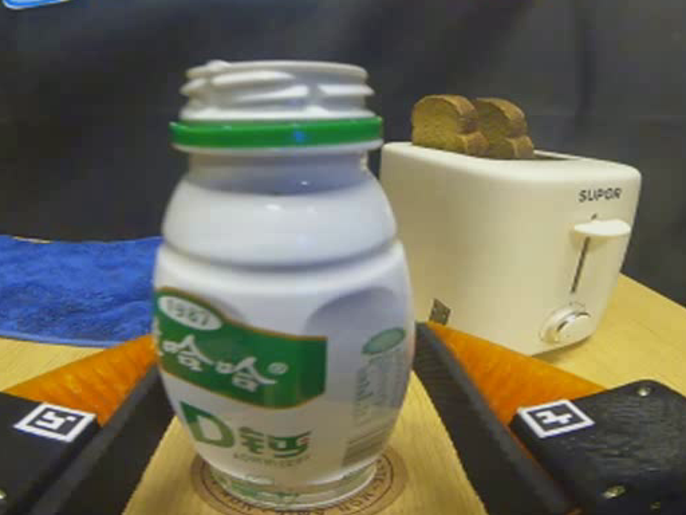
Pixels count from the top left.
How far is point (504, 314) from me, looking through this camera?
22.1 centimetres
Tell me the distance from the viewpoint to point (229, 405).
8.9 centimetres
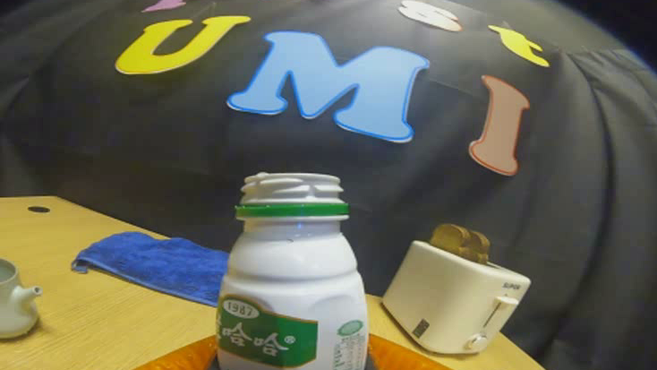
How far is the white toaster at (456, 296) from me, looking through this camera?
27.8 centimetres
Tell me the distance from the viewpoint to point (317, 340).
7.4 centimetres
